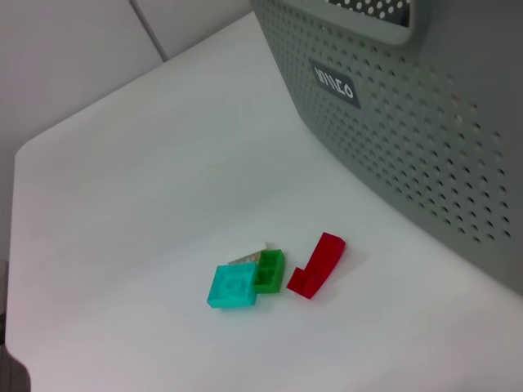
width of the green block @ column 271, row 265:
1.8 centimetres.
Distance (the teal block @ column 233, row 283, the green block @ column 271, row 265):
3.0 centimetres.
